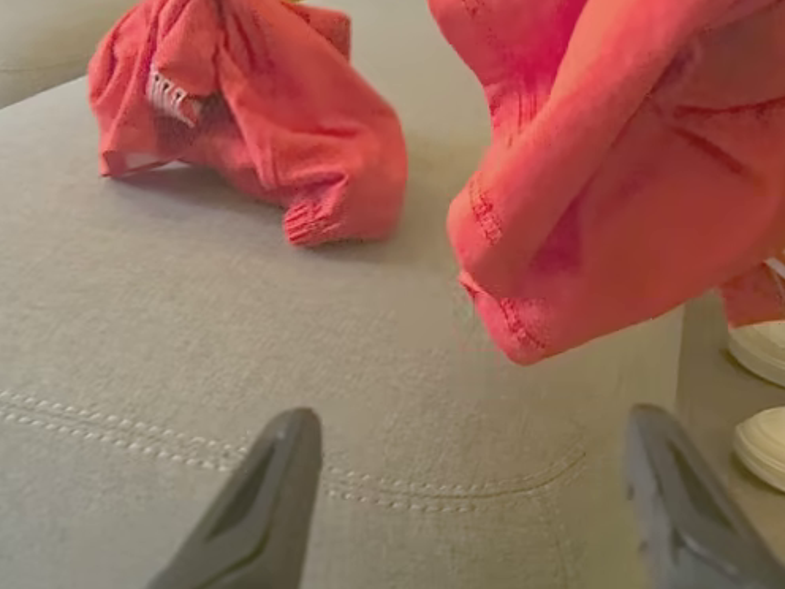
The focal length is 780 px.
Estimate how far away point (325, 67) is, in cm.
39.4
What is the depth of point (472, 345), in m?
0.360
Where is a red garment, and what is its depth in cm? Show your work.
Position in the image: (228, 89)
Edges: (100, 46), (406, 157)
Size in pixels = √((406 − 100)² + (157 − 46)²) = 326 px
Real size ≈ 17.0 cm
Distance from the camera = focal length × real size ÷ size in pixels = 780 × 17.0 ÷ 326 = 40.7 cm
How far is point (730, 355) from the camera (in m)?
1.039
